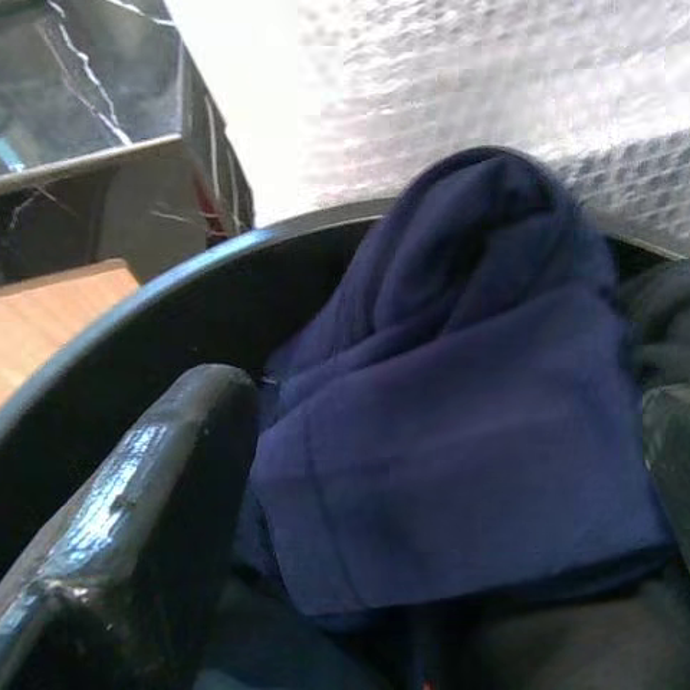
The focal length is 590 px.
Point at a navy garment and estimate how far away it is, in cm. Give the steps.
Pixel: (449, 453)
Endpoints: (386, 217), (466, 594)
Apparent size = √((466 − 386)² + (594 − 217)²) = 385 px
Actual size ≈ 11.4 cm
Depth = focal length × actual size ÷ apparent size = 590 × 11.4 ÷ 385 = 17.5 cm
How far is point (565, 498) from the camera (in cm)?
14.6
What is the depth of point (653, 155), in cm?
21.6
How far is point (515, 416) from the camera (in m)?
0.158
